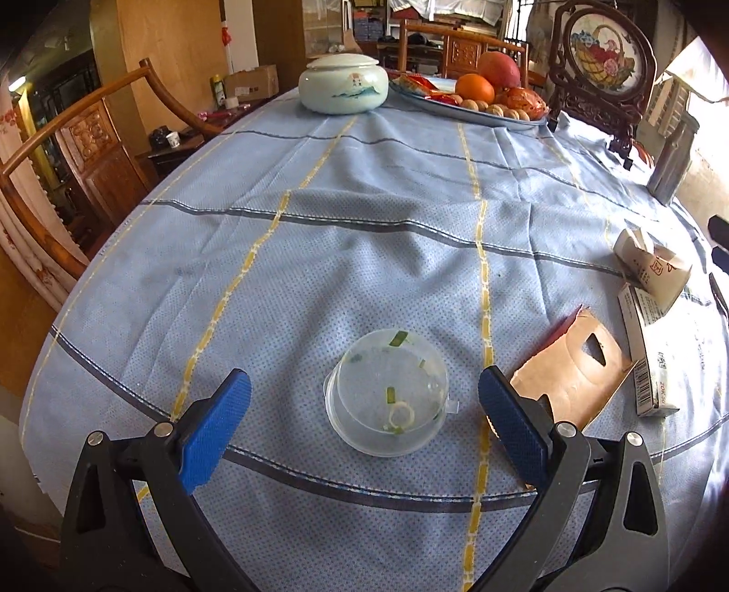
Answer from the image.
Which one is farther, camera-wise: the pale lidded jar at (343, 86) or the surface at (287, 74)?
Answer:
the surface at (287, 74)
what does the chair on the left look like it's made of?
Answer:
carved wood
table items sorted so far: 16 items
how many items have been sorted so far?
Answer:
16 items
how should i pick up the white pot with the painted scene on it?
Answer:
hold it by the body with a gentle, steady grip rather than lifting by the lid, since the lid could come off.
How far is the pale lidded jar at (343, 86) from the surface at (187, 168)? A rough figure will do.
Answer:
0.23 m
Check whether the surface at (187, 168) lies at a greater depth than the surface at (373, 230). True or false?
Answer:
true
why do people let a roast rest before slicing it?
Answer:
resting helps the meat hold on to its juices so less runs out when you cut it.
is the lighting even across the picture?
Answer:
no, it's very bright on the right side and a lot darker in the back left.
